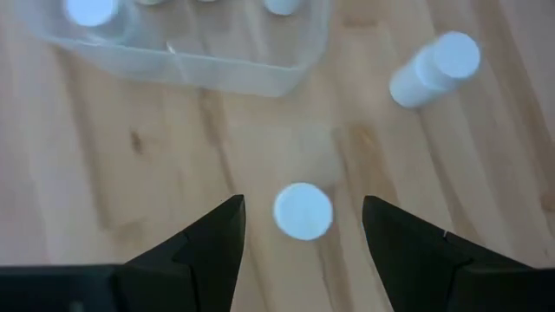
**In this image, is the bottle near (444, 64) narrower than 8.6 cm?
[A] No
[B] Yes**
[B] Yes

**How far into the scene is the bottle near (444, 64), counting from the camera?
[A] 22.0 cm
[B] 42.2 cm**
[A] 22.0 cm

